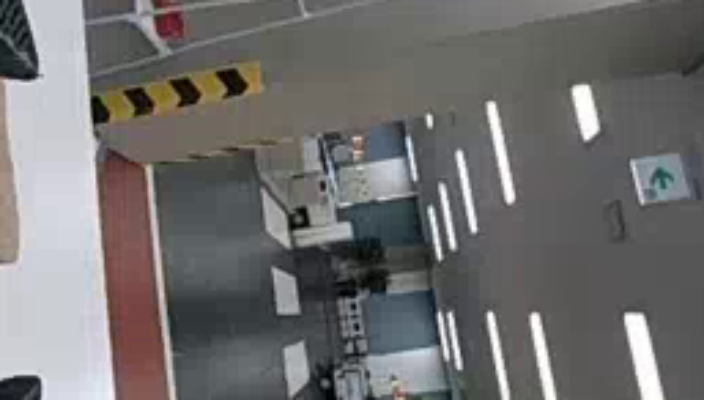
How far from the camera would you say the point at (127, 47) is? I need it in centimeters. 225.5 centimeters.
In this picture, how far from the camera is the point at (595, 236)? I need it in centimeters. 448.8 centimeters.
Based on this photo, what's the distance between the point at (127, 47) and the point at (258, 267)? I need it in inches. 156.7 inches.
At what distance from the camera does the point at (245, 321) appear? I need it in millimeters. 5037 millimeters.
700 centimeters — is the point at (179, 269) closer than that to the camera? Yes.
